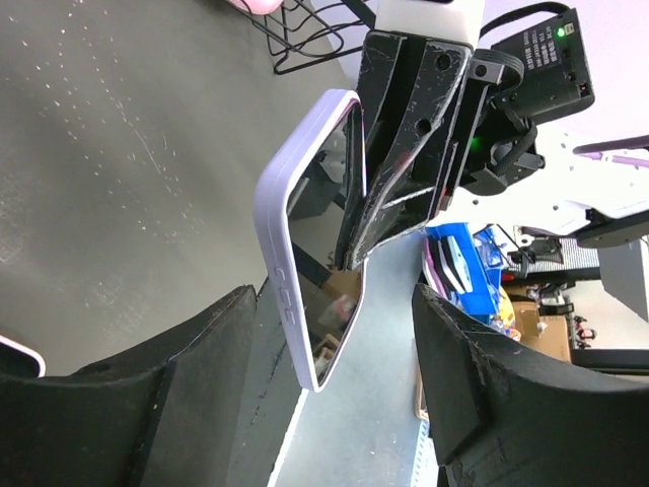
Question: Tell me how far into the scene the spot at 34,308 sits, measured from the camera.
Answer: 24.3 centimeters

Question: From the viewpoint of this shot, is the spot at 617,96 under 30 centimeters away? True or false?
Answer: false

Question: Given the spot at 535,225 and the spot at 241,359, return the one closer to the camera.
Answer: the spot at 241,359

Question: Estimate, in the real 3D scene, the distance from the spot at 28,304 to the spot at 241,359.
Answer: 19.1 centimeters

Question: how far away is the spot at 318,470 from the camera in this shot
Answer: 45.0 centimeters

Question: distance camera the spot at 28,304
Answer: 24.1 centimeters

